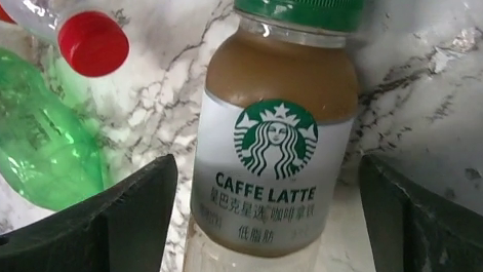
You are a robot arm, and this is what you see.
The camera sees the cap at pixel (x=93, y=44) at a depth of 19.8 centimetres.
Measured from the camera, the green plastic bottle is 26.4 centimetres away.
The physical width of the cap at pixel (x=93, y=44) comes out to 3.0 centimetres.
